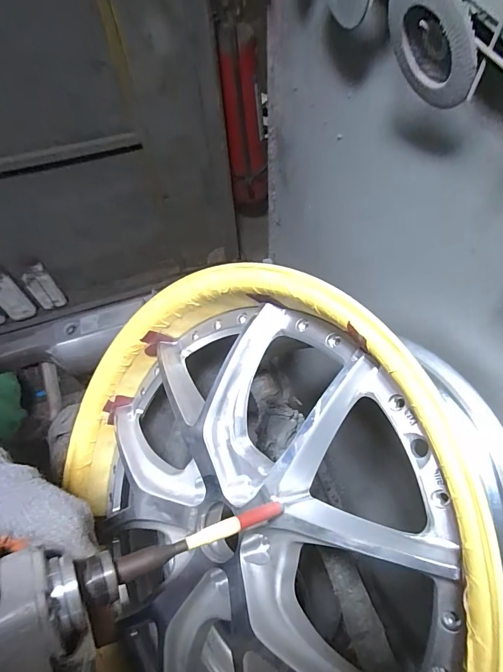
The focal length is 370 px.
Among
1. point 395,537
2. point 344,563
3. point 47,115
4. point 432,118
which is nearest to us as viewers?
point 395,537

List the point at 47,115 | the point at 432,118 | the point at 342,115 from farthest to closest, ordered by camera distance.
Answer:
the point at 47,115 > the point at 342,115 > the point at 432,118

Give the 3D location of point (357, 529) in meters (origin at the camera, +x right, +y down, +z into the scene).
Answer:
(0.081, 0.149, 0.254)

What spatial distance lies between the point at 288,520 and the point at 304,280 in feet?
0.64

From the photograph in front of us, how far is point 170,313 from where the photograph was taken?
44.4cm

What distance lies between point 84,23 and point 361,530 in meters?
1.27

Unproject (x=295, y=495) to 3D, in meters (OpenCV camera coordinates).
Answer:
(0.039, 0.140, 0.298)

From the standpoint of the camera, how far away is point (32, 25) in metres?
1.07

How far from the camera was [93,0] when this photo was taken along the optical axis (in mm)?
1046

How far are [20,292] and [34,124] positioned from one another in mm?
541

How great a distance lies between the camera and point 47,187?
4.262ft

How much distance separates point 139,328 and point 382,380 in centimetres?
29.0

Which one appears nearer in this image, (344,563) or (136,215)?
(344,563)

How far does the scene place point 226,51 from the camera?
1292mm

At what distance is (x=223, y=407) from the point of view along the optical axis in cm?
37.2

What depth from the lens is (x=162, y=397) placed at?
557 millimetres

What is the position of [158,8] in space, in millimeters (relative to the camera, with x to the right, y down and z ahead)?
(-219, -804, 1146)

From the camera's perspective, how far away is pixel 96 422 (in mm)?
510

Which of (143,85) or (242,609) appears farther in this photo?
(143,85)

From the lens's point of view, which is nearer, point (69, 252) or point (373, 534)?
point (373, 534)

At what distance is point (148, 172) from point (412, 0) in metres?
1.14

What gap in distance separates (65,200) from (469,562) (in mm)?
1450

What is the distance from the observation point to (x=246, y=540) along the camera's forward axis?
0.33m
